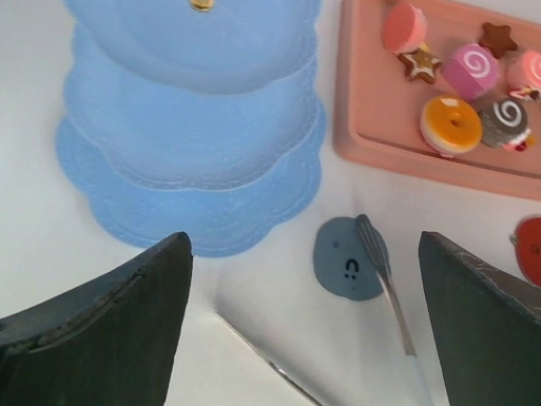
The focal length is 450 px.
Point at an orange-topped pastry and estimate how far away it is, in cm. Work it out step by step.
Pixel: (448, 121)
Opposite edges: (436, 97), (464, 152)
Size in pixels = sqrt((464 - 436)^2 + (152 - 97)^2) = 62 px
Real size ≈ 6.8 cm
Distance from the camera = focal length * real size / size in pixels = 450 * 6.8 / 62 = 49.4 cm
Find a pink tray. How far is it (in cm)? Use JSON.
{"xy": [378, 139], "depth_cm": 50.2}
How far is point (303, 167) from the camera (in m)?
0.477
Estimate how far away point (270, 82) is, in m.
0.270
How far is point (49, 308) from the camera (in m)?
0.087
